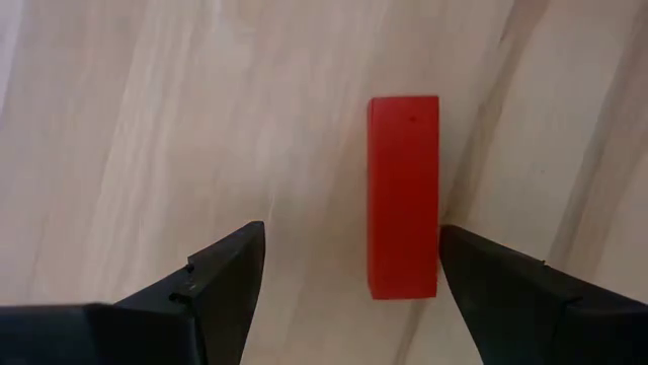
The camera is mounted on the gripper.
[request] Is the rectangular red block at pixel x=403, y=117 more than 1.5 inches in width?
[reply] No
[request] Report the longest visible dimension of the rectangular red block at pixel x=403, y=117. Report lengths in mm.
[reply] 73 millimeters.
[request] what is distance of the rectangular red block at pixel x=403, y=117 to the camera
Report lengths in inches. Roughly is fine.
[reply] The camera is 5 inches from the rectangular red block at pixel x=403, y=117.
